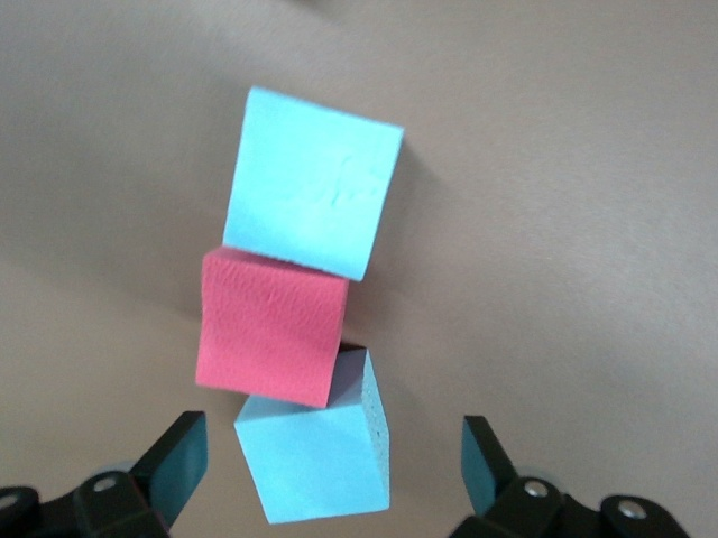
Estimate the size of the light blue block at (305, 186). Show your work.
True size ≈ 6.0 cm
Edge pixels: (286, 259), (327, 109)
Size in pixels = √((327 - 286)² + (259 - 109)²) = 156 px
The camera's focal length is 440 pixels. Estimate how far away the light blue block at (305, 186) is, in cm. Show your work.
Depth = focal length × true size / size in pixels = 440 × 6.0 / 156 = 16.9 cm
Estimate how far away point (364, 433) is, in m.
0.196
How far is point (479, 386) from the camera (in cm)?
24.9
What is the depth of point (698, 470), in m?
0.255
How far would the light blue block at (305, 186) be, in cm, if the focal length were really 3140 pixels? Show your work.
Depth = focal length × true size / size in pixels = 3140 × 6.0 / 156 = 120.8 cm
